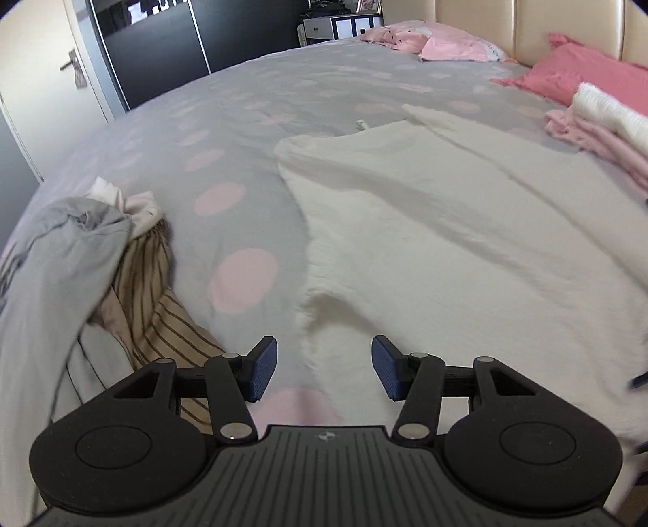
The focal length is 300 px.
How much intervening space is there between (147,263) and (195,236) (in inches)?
2.77

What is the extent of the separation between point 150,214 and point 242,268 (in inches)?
5.54

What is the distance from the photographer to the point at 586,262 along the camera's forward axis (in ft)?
0.735

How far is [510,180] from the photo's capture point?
326 mm

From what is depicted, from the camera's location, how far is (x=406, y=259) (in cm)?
26.2

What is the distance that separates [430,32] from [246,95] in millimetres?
868

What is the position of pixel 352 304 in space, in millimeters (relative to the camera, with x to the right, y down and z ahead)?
(20, 25, 229)

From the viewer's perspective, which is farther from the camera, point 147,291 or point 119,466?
point 147,291

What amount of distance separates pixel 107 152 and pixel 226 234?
73.6 cm

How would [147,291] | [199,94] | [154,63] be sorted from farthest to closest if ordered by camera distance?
1. [154,63]
2. [199,94]
3. [147,291]

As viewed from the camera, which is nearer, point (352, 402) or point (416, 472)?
point (416, 472)

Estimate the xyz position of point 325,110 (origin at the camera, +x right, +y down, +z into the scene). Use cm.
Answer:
(-0.1, -31.9, 54.2)

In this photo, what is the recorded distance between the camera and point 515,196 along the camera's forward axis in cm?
30.5

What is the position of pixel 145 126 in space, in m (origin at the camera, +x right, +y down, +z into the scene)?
(-0.571, -0.458, 0.755)

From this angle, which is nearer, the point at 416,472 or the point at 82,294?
the point at 416,472

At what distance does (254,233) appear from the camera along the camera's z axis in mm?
315

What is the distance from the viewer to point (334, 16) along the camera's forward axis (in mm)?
1400

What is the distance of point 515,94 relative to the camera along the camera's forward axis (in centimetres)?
55.9

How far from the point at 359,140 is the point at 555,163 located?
300 mm

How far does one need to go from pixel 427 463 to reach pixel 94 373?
23.3 centimetres

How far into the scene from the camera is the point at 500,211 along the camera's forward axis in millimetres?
291

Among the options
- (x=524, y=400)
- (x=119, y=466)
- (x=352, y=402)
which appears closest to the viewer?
(x=119, y=466)

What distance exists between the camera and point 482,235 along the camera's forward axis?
10.64 inches
